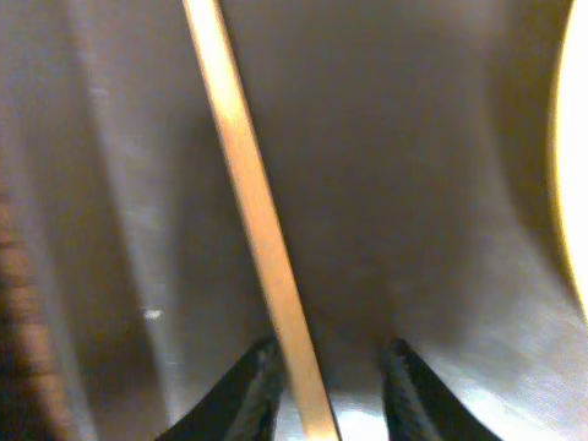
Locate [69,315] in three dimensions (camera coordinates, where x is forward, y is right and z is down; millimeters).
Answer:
(99, -54, 23)

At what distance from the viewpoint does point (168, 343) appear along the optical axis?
99 mm

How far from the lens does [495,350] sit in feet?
0.295

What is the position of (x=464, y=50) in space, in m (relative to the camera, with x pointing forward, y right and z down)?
(0.084, 0.038, -0.037)

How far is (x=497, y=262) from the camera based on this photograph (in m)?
0.088

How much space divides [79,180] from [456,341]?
0.317 feet

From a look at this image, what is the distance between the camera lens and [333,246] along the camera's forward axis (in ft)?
0.303

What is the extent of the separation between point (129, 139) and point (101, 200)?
0.053 feet

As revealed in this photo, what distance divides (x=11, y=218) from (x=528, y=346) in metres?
0.126

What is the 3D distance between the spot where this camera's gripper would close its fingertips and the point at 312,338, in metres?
0.006

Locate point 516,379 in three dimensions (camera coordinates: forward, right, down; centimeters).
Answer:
(9.0, 5.3, 3.8)

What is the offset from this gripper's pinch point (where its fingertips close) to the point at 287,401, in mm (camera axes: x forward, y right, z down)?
(1, -8, 10)

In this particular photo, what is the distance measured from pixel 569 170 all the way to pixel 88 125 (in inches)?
4.06

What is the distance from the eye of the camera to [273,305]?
0.095 meters

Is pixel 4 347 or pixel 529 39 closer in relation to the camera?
pixel 529 39

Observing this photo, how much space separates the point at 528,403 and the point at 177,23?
0.120 m

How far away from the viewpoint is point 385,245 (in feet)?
0.298

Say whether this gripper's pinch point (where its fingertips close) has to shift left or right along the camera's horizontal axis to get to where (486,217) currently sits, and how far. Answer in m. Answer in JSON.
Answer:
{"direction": "right", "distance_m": 0.037}

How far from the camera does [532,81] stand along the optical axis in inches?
3.27

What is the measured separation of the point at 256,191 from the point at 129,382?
0.187 ft

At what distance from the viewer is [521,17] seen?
0.270ft

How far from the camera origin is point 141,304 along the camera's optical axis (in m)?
0.099
